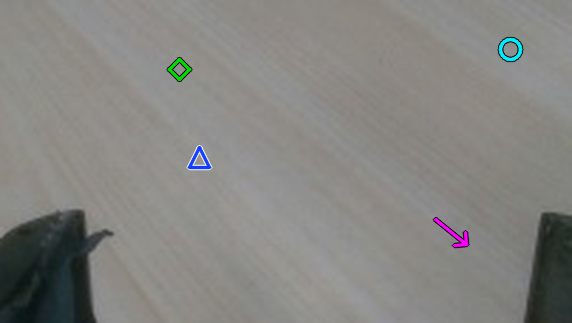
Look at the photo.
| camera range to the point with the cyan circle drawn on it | 194 millimetres. |
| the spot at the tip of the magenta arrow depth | 158 millimetres. |
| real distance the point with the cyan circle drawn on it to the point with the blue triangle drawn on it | 101 millimetres. |
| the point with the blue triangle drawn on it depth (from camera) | 176 millimetres. |
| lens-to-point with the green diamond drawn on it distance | 195 millimetres. |
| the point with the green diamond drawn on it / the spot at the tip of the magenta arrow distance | 101 millimetres. |
